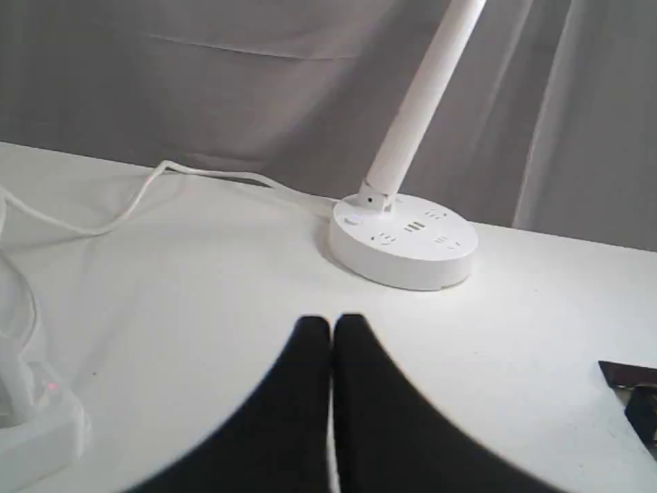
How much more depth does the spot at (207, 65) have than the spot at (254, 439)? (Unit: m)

About 1.39 m.

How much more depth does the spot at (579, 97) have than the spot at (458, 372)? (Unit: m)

About 0.94 m.

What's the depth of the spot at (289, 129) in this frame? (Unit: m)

About 1.52 m.

